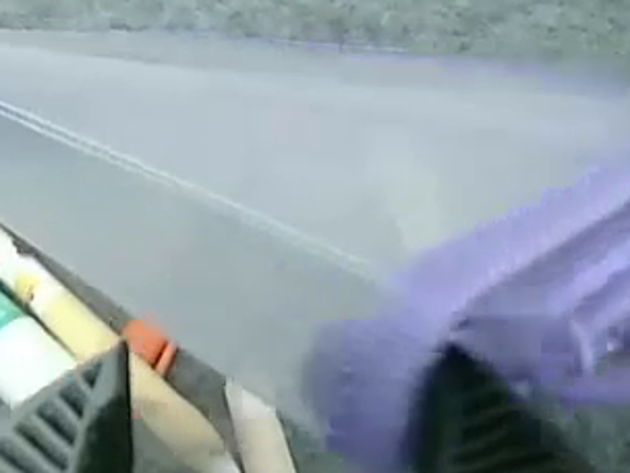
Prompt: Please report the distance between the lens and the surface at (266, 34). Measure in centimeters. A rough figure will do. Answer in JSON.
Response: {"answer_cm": 35}

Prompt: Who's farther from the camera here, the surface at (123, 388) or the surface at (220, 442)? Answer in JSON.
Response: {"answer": "surface at (220, 442)"}

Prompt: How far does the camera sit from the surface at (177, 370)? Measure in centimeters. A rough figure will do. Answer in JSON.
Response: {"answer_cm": 25}

